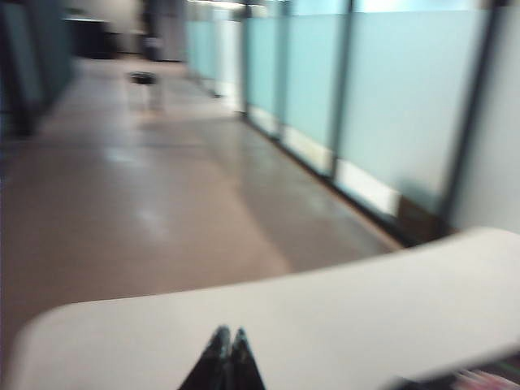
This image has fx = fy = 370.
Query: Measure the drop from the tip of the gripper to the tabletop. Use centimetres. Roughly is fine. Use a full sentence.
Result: The tool tip's height over the tabletop is 20 centimeters.
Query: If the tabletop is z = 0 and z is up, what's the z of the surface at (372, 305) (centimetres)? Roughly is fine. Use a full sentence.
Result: The surface at (372, 305) is 0 centimeters above the tabletop.
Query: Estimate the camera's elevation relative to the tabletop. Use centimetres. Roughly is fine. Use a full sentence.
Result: The lens's height over the tabletop is 28 centimeters.
